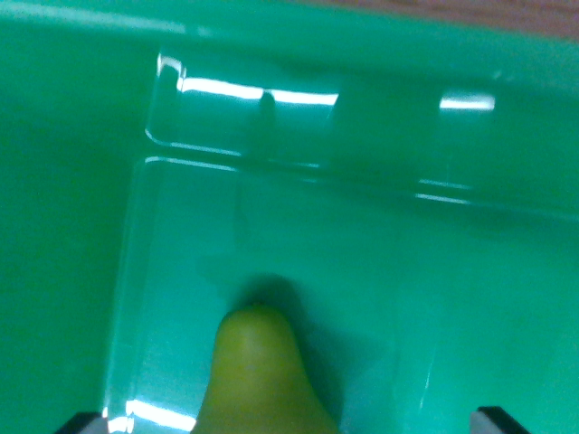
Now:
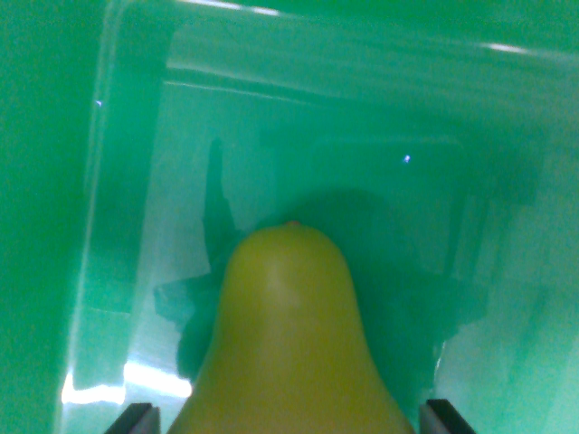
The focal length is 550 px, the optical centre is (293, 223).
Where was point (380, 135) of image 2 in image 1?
[302, 243]
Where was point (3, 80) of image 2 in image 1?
[79, 229]
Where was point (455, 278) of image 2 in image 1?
[352, 330]
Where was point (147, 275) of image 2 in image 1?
[157, 333]
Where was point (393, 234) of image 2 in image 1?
[312, 304]
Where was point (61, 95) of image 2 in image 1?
[107, 227]
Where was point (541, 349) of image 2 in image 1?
[407, 374]
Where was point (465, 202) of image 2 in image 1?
[356, 284]
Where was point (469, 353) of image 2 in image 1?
[363, 378]
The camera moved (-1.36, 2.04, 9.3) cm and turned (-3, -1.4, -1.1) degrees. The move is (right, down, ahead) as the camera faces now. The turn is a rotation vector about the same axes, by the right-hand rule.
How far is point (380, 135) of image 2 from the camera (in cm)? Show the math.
In image 1: (302, 243)
Lens distortion: small
Without the rotation = (302, 243) rotated by (3, 1.4, 1.1) degrees = (315, 214)
Parallax in y = 214 - 135 = 79 px
Pixels from centre = 214 - 223 = -9 px
Depth = (focal length × move down - pixels from centre × move ahead) / parallax = (550 × 2.04 - (-9) × 9.3) / 79 = (1122 - (-83.7)) / 79 = 1205.7 / 79 = 15.3 cm
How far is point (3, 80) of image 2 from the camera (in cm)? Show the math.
In image 1: (79, 229)
Lens distortion: small
Without the rotation = (79, 229) rotated by (3, 1.4, 1.1) degrees = (94, 196)
Parallax in y = 196 - 80 = 116 px
Pixels from centre = 196 - 223 = -27 px
Depth = (focal length × move down - pixels from centre × move ahead) / parallax = (550 × 2.04 - (-27) × 9.3) / 116 = (1122 - (-251.1)) / 116 = 1373.1 / 116 = 11.8 cm
